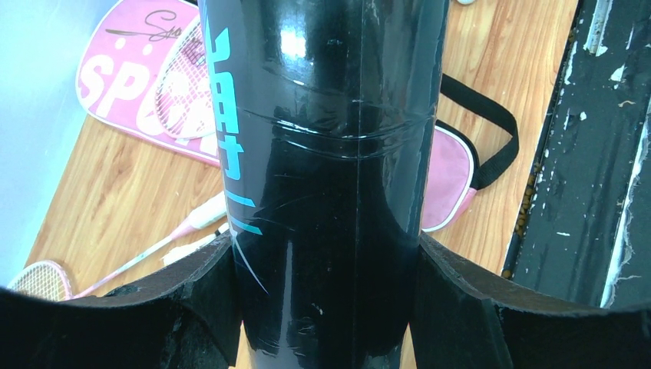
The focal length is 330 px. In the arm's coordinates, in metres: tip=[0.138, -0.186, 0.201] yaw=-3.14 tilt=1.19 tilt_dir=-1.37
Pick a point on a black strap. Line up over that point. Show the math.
Black strap: pixel (455, 90)
Going straight down, the gripper lands at: (328, 226)
Gap right in the picture ~ 0.049 m
Gap up in the picture ~ 0.158 m
Picture right, in the arm's axes = (cos(yaw), sin(yaw)) = (cos(-3.14), sin(-3.14)) = (-1.000, -0.002)
Picture up, in the arm's axes = (-sin(yaw), cos(yaw)) = (0.002, -1.000)
Move = gap right * picture right + gap up * picture up = 0.049 * (-1.000, -0.002) + 0.158 * (0.002, -1.000) = (-0.049, -0.158) m
New position = tip + move = (0.138, -0.186) + (-0.049, -0.158) = (0.089, -0.344) m
Distance to move = sqrt((-0.049)**2 + (-0.158)**2) = 0.165 m
Lined up already (within 0.02 m)? 0.165 >= 0.02, so no
